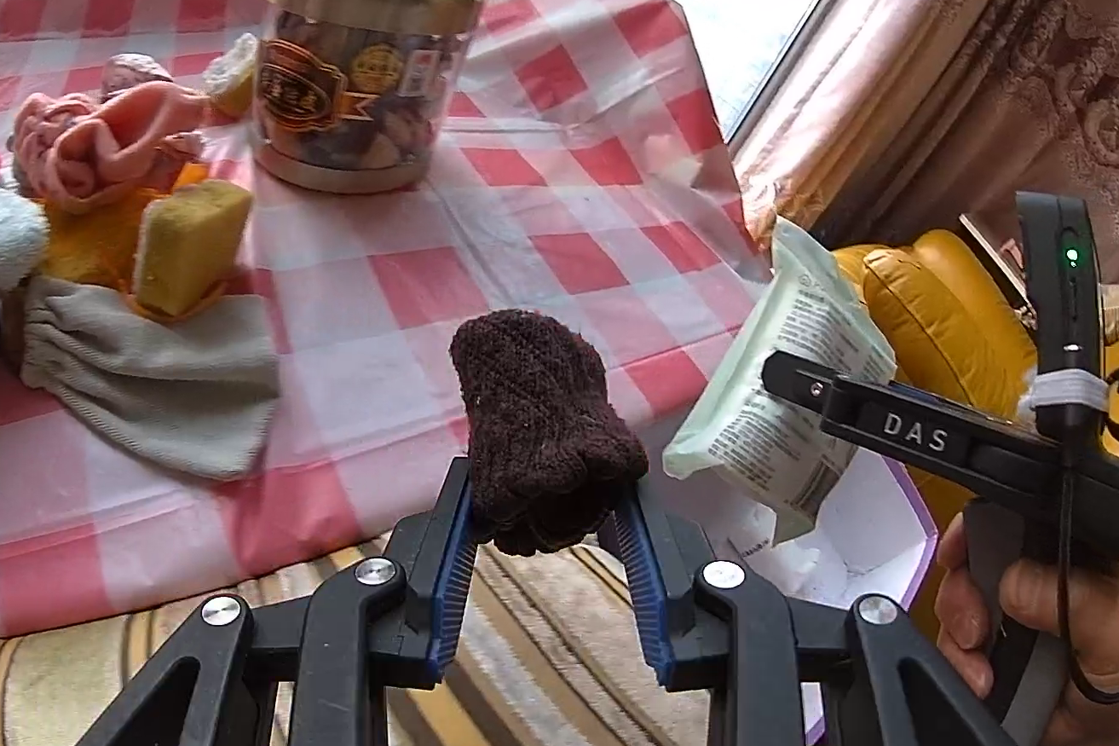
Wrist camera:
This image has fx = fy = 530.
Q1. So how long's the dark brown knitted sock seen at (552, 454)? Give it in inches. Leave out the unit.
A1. 2.0

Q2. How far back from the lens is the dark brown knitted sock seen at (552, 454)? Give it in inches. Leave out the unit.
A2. 3.9

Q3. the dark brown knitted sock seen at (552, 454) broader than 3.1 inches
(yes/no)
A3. No.

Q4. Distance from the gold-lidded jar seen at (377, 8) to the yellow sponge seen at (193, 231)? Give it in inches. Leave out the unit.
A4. 5.8

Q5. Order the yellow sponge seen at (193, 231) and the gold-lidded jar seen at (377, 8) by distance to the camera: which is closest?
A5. yellow sponge

